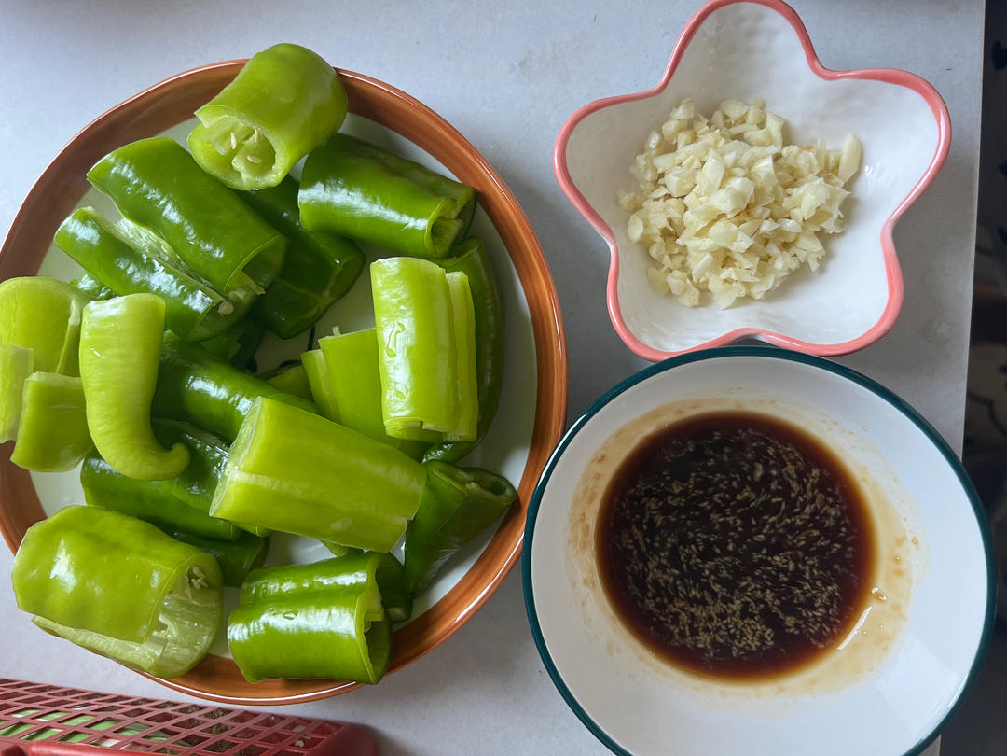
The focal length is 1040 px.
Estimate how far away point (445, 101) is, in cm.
31.8
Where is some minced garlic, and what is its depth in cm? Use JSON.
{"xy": [733, 201], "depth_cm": 27.3}
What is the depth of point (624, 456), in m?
0.30
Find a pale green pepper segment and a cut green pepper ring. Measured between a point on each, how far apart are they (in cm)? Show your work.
Pale green pepper segment: pixel (316, 480), depth: about 27.5 cm
Cut green pepper ring: pixel (120, 589), depth: about 28.4 cm
Gap in the image plane: about 6.3 cm
Depth gap = 28.4 - 27.5 = 0.9 cm
Total distance = sqrt(gap in the image plane^2 + depth gap^2) = sqrt(6.3^2 + 0.9^2) = 6.4 cm
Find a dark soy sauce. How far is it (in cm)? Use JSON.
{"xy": [735, 546], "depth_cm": 30.0}
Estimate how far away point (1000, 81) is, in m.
0.35
